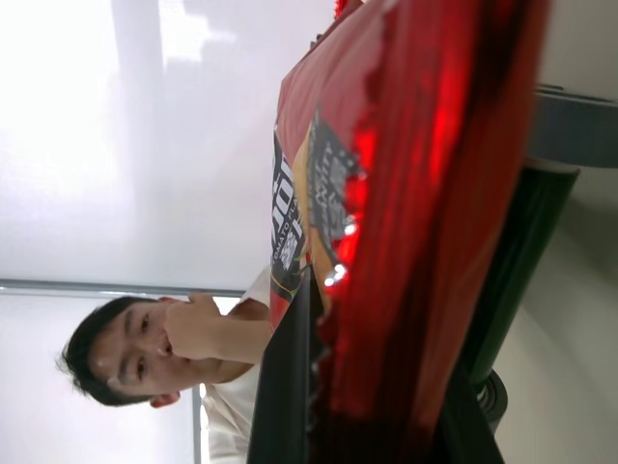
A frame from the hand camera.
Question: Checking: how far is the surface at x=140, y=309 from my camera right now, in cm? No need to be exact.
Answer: 58 centimetres

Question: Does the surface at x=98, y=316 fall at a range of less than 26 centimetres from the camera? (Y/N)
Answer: N

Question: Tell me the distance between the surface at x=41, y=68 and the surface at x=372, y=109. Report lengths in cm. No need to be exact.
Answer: 97 centimetres

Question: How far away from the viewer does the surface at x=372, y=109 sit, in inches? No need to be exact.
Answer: 2 inches

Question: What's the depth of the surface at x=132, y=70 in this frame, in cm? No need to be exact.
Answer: 80 centimetres

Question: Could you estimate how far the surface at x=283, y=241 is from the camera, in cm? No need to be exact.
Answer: 14 centimetres

